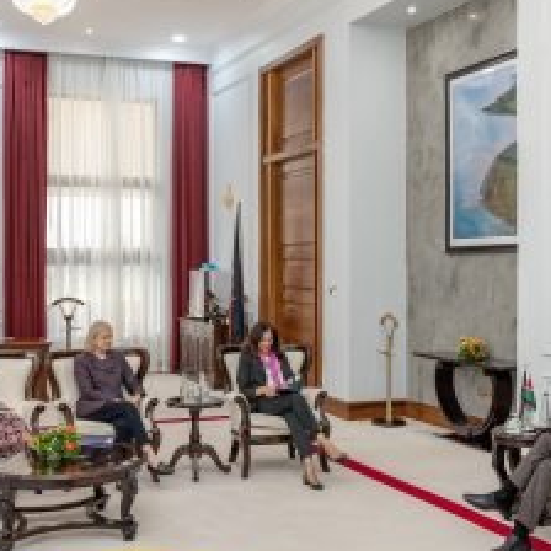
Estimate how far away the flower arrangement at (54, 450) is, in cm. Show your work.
Edge pixels: (27, 448), (81, 448)
True size ≈ 30.3 cm
Size in the image = 81 − 27 = 54 px
Focal length ≈ 910 px
Distance from the camera = focal length × true size ÷ size in the image = 910 × 30.3 ÷ 54 = 510.6 cm
